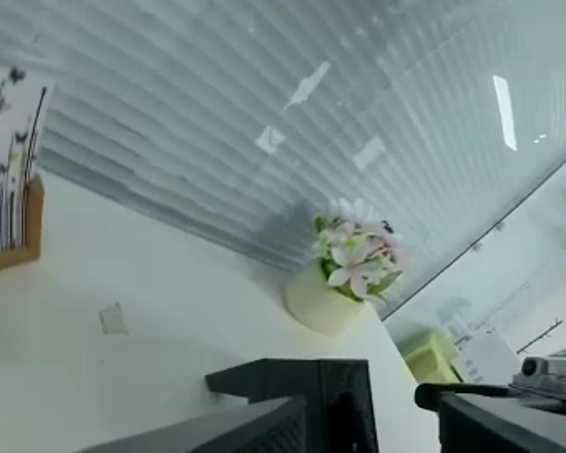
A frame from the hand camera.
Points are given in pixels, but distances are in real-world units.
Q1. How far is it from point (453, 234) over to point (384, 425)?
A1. approx. 49.2 centimetres

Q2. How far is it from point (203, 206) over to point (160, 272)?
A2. approx. 12.5 centimetres

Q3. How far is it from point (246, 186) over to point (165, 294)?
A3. approx. 18.3 centimetres

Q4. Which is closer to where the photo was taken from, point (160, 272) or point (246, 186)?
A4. point (160, 272)

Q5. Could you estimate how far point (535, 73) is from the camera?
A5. approx. 29.7 centimetres

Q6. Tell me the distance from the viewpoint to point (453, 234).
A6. approx. 54.4 centimetres

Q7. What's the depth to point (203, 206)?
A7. approx. 37.8 centimetres

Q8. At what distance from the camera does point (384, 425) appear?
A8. approx. 28.8 centimetres

